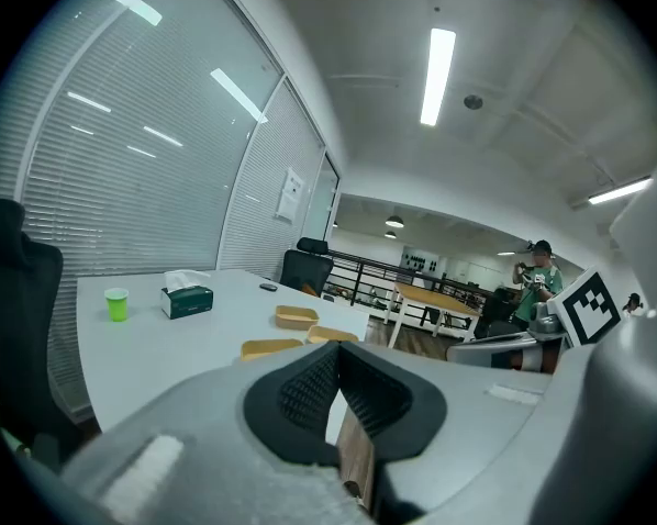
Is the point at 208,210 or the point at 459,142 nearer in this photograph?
the point at 208,210

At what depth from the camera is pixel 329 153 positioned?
2.080 metres

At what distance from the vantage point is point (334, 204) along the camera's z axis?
292.7cm

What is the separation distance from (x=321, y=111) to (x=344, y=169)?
4.254ft

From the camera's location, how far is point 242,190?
41.09 inches

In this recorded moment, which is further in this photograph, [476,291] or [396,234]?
[396,234]

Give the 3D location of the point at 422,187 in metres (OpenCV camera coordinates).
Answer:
(1.618, -1.308, 2.489)

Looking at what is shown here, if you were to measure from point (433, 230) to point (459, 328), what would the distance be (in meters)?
2.338

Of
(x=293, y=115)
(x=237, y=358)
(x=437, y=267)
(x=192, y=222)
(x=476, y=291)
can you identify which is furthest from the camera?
(x=437, y=267)

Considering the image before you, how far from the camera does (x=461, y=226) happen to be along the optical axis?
3.327m

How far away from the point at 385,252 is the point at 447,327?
223.7 cm

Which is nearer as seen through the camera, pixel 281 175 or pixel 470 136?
pixel 281 175

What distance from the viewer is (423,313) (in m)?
2.807

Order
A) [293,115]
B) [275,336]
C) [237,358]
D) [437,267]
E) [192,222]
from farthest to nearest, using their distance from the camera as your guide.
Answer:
[437,267] → [293,115] → [192,222] → [275,336] → [237,358]

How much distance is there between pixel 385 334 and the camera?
2286 millimetres

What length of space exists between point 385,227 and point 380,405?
4278 millimetres

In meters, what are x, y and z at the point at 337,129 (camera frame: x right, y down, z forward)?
(0.124, -1.999, 2.085)

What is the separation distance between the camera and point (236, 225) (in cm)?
109.4

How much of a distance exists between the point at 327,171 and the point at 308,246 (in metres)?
1.428

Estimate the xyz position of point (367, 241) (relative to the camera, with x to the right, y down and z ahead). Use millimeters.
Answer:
(993, -549, 4148)

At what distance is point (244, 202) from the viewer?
3.599ft

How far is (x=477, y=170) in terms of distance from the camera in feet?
6.883

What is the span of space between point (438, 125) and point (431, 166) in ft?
3.078
